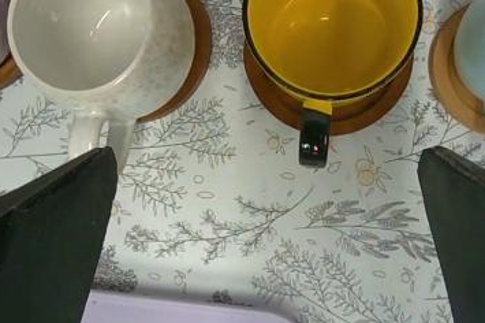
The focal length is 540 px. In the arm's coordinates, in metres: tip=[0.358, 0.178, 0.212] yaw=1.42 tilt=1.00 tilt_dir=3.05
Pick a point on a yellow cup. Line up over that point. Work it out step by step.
Yellow cup: pixel (334, 4)
Spot straight below the gripper: (292, 160)
Offset right in the image ~ 0.024 m
Offset up in the image ~ 0.100 m
Image right, in the arm's axes = (cos(yaw), sin(yaw)) = (cos(1.42), sin(1.42)) = (0.150, 0.989)
Image up, in the arm's axes = (-sin(yaw), cos(yaw)) = (-0.989, 0.150)
Move = offset right * image right + offset up * image up = 0.024 * (0.150, 0.989) + 0.100 * (-0.989, 0.150) = (-0.095, 0.039) m
Target = tip + move = (0.358, 0.178) + (-0.095, 0.039) = (0.263, 0.217) m
Length of the move = sqrt((-0.095)**2 + 0.039**2) = 0.103 m
Lined up to begin with (within 0.02 m)? 0.103 >= 0.02, so no
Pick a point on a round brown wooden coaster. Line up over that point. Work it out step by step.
Round brown wooden coaster: pixel (463, 107)
Spot straight below the gripper: (292, 160)
Offset right in the image ~ 0.105 m
Offset up in the image ~ 0.033 m
Image right, in the arm's axes = (cos(yaw), sin(yaw)) = (cos(1.42), sin(1.42)) = (0.150, 0.989)
Image up, in the arm's axes = (-sin(yaw), cos(yaw)) = (-0.989, 0.150)
Move = offset right * image right + offset up * image up = 0.105 * (0.150, 0.989) + 0.033 * (-0.989, 0.150) = (-0.017, 0.109) m
Target = tip + move = (0.358, 0.178) + (-0.017, 0.109) = (0.341, 0.287) m
Length of the move = sqrt((-0.017)**2 + 0.109**2) = 0.110 m
Lined up to begin with (within 0.02 m)? 0.110 >= 0.02, so no
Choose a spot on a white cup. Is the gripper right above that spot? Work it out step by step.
White cup: pixel (99, 25)
Spot straight below the gripper: (292, 160)
Offset right in the image ~ -0.127 m
Offset up in the image ~ 0.087 m
Image right, in the arm's axes = (cos(yaw), sin(yaw)) = (cos(1.42), sin(1.42)) = (0.150, 0.989)
Image up, in the arm's axes = (-sin(yaw), cos(yaw)) = (-0.989, 0.150)
Move = offset right * image right + offset up * image up = -0.127 * (0.150, 0.989) + 0.087 * (-0.989, 0.150) = (-0.105, -0.113) m
Target = tip + move = (0.358, 0.178) + (-0.105, -0.113) = (0.253, 0.065) m
Length of the move = sqrt((-0.105)**2 + (-0.113)**2) = 0.154 m
Lined up (within 0.02 m)? 0.154 >= 0.02, so no
